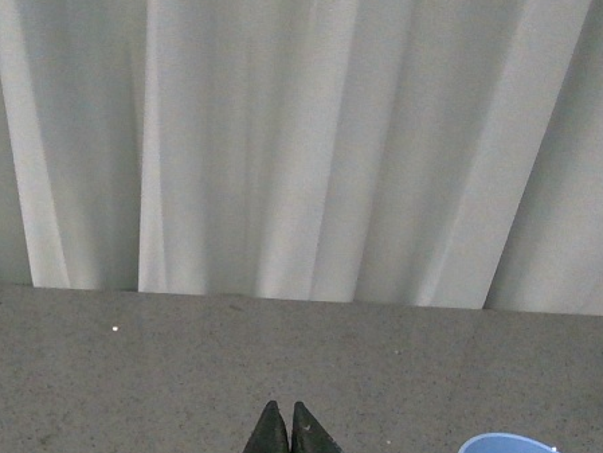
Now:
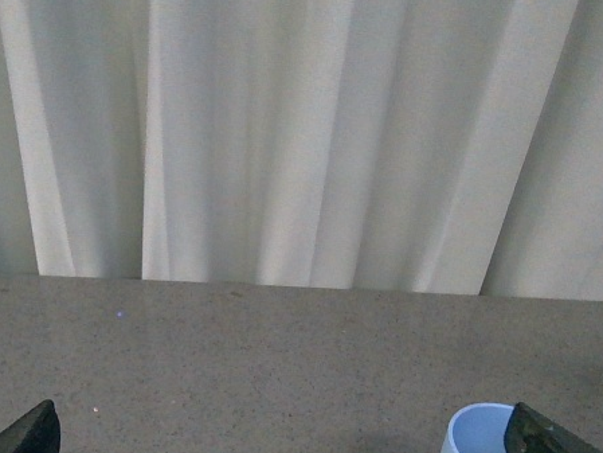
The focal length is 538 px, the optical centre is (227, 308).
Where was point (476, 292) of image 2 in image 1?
[480, 306]
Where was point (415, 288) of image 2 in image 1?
[418, 301]
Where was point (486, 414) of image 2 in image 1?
[498, 446]
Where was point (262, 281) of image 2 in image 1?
[261, 294]
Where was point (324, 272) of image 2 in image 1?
[325, 284]
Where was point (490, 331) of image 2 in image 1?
[495, 347]
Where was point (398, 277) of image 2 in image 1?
[400, 290]
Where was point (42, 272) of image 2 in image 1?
[36, 283]
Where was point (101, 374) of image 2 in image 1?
[95, 392]
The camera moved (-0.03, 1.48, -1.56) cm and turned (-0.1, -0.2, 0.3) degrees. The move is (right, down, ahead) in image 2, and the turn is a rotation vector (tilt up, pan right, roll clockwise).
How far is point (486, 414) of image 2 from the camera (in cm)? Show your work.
Match in image 1: (498, 446)
Lens distortion: small
With the camera's turn undone = (498, 446) rotated by (0.1, 0.2, -0.3) degrees = (501, 444)
Disparity in y = 444 - 414 = 30 px
Pixels from centre = 444 - 308 = 136 px
Depth = (focal length * move down - pixels from centre * move ahead) / disparity = (538 * 1.48 - 136 * (-1.56)) / 30 = (796.24 - (-212.16)) / 30 = 1008.4 / 30 = 33.6 cm
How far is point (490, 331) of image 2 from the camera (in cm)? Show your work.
Match in image 1: (495, 347)
Lens distortion: small
With the camera's turn undone = (495, 347) rotated by (0.1, 0.2, -0.3) degrees = (498, 345)
Disparity in y = 345 - 331 = 14 px
Pixels from centre = 345 - 308 = 37 px
Depth = (focal length * move down - pixels from centre * move ahead) / disparity = (538 * 1.48 - 37 * (-1.56)) / 14 = (796.24 - (-57.72)) / 14 = 853.96 / 14 = 61.0 cm
